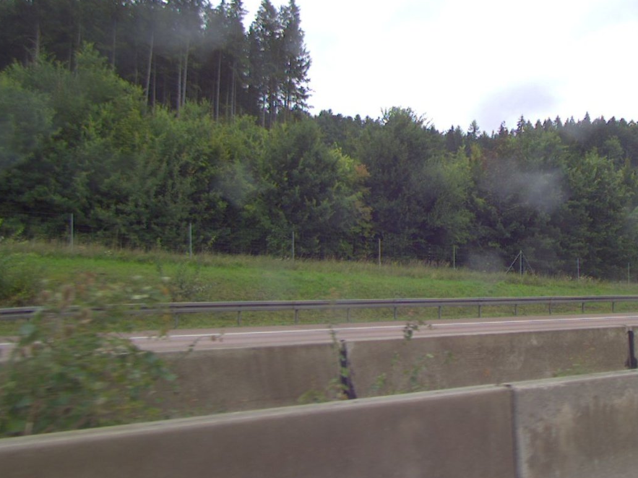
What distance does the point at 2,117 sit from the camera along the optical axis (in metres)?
33.4

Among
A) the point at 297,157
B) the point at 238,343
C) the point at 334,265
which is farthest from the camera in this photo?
the point at 297,157

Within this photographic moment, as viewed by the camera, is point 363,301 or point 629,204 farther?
point 629,204

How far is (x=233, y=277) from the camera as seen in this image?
27512 mm

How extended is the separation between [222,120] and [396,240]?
42.0ft

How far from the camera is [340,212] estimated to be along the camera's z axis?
37.3m

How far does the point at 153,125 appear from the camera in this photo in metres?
36.4

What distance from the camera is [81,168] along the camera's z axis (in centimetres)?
3178

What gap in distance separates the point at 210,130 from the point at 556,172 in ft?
79.8

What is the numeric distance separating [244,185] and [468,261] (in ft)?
51.9

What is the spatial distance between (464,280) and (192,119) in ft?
61.7

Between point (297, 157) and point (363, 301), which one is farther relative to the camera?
point (297, 157)

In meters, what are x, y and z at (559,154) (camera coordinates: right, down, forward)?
(17.09, -5.85, 41.47)

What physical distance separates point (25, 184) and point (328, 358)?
31350 mm

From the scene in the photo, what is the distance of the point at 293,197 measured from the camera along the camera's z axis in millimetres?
36932

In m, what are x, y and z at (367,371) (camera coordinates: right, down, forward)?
(0.42, 1.09, 5.17)

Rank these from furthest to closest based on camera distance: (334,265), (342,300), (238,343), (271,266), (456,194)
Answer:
1. (456,194)
2. (334,265)
3. (271,266)
4. (342,300)
5. (238,343)

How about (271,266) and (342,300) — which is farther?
(271,266)

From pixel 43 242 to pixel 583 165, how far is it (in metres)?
39.7

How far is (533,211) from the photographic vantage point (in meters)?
41.2

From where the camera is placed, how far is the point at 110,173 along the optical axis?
107 ft

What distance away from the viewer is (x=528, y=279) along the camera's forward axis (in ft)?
117

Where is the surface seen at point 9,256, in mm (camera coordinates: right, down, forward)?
(-11058, 642, 24192)
